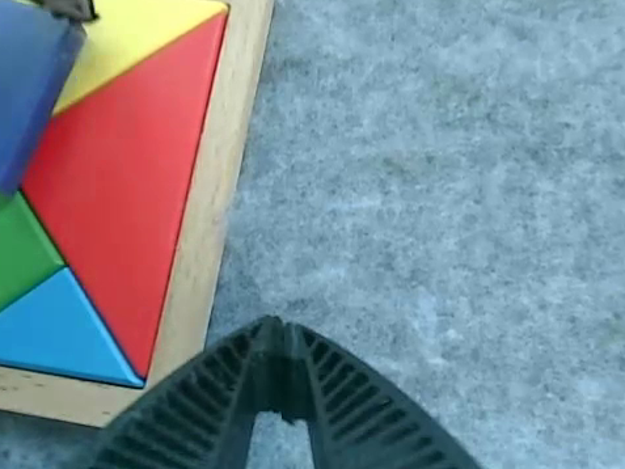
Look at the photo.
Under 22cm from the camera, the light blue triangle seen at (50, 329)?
yes

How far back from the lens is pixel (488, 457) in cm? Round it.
about 14cm

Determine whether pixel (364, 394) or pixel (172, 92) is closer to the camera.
pixel (364, 394)

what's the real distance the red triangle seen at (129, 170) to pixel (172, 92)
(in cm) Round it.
about 2cm

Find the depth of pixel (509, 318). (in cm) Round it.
about 14cm

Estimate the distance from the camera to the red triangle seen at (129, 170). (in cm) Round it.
about 15cm

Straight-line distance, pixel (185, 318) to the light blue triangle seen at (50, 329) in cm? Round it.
about 3cm

